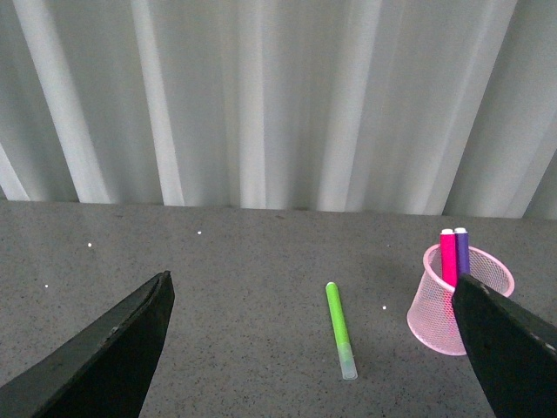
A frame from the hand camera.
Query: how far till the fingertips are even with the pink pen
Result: 21.5 cm
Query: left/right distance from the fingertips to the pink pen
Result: 16.5 cm to the right
